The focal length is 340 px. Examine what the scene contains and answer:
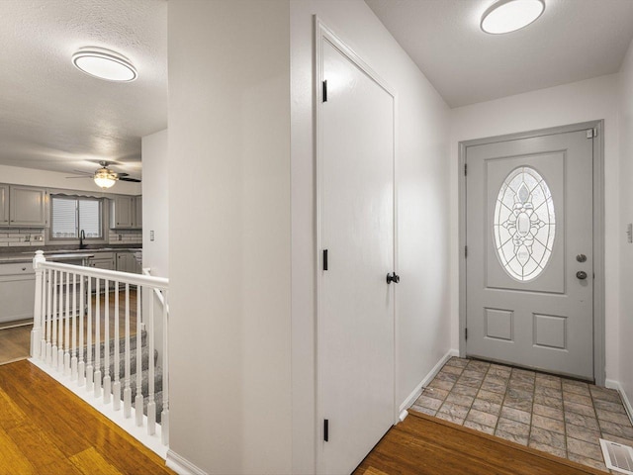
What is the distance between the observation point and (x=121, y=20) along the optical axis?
6.64 feet

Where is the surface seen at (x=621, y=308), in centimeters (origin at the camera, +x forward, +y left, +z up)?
(265, -241, -56)

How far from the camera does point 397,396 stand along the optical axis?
224 centimetres

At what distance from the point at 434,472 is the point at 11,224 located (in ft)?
23.6

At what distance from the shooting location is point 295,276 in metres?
1.36

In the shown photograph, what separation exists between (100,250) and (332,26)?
6835 millimetres

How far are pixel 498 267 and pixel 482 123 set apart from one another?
1.43 metres

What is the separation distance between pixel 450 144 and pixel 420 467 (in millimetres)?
2860

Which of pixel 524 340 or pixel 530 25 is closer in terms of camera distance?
pixel 530 25

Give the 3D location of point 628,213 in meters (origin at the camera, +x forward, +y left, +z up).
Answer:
(2.41, -2.24, 0.17)

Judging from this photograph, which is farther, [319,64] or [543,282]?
[543,282]

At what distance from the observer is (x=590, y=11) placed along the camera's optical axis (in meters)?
1.97

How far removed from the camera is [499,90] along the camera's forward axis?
3.04 meters

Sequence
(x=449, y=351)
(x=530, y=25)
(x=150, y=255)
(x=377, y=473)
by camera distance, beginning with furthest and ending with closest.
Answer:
1. (x=150, y=255)
2. (x=449, y=351)
3. (x=530, y=25)
4. (x=377, y=473)

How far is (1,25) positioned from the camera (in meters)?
2.01

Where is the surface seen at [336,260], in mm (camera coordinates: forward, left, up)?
(1636, -99, -113)

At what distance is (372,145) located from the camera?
6.44 ft

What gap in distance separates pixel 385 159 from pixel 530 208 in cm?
187

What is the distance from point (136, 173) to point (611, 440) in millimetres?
7498

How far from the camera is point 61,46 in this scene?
2.26m

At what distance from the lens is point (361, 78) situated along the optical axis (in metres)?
1.85

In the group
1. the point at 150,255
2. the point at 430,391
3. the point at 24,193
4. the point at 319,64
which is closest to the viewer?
the point at 319,64
